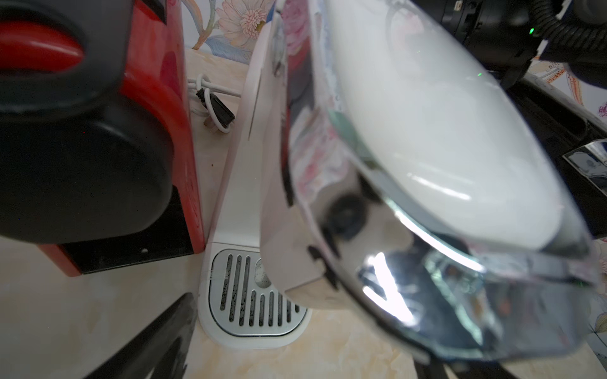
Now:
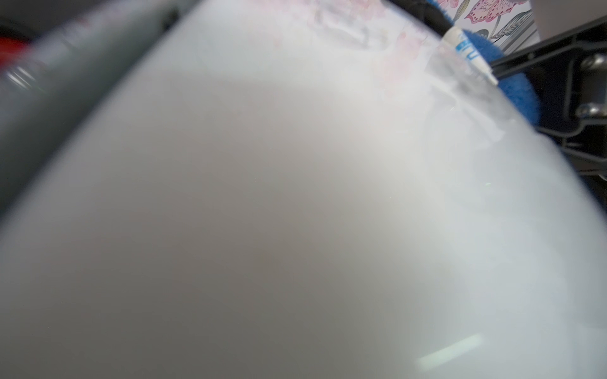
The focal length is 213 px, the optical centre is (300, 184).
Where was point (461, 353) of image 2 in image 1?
moved
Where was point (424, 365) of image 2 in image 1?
moved
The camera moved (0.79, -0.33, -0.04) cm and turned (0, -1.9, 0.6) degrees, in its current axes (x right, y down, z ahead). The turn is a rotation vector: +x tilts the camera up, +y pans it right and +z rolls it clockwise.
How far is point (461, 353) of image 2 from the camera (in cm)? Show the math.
Same point in image 1: it moved, so can't triangulate
Depth by eye ~ 6.4 cm
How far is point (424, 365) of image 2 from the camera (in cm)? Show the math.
Same point in image 1: it moved, so can't triangulate
Depth by eye ~ 7.3 cm
